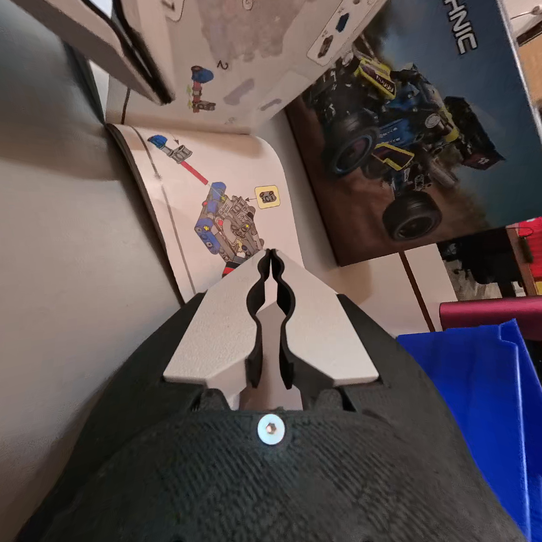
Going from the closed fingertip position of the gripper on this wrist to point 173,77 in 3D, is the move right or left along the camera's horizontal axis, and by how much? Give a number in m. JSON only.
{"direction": "left", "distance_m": 0.040}

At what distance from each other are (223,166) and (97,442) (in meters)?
0.15

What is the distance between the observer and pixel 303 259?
20.1 centimetres

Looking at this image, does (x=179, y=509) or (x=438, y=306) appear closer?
(x=179, y=509)

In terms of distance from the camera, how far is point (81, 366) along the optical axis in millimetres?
99

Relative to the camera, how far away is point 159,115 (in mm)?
128

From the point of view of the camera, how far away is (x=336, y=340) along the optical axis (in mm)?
75

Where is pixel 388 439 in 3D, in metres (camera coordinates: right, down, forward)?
(0.025, 0.036, 0.048)

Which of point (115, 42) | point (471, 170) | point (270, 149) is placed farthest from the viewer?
point (270, 149)

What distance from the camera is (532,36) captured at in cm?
18.9

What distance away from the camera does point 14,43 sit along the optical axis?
106 millimetres

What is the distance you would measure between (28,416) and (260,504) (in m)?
0.10

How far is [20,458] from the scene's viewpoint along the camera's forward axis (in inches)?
3.30

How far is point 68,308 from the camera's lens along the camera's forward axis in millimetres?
100

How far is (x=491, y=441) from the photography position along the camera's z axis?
0.13 metres

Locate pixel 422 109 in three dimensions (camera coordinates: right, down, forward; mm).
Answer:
(99, -105, 148)

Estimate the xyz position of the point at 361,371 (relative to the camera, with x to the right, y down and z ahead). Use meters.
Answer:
(0.026, 0.029, 0.066)

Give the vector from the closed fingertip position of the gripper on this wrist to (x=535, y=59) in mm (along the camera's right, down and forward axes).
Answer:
(222, -163, 38)

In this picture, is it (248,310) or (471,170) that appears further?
(471,170)

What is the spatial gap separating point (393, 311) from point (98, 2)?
352mm

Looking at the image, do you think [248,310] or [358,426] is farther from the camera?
[248,310]

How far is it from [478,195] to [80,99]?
23.2 centimetres

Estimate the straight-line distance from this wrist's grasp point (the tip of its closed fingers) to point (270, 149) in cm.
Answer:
9.3

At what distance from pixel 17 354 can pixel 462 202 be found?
242mm

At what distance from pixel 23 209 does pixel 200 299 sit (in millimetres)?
87

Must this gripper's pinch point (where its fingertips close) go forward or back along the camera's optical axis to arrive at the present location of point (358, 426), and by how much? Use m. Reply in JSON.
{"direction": "back", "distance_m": 0.103}

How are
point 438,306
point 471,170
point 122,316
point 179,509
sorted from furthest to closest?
point 438,306 > point 471,170 > point 122,316 > point 179,509
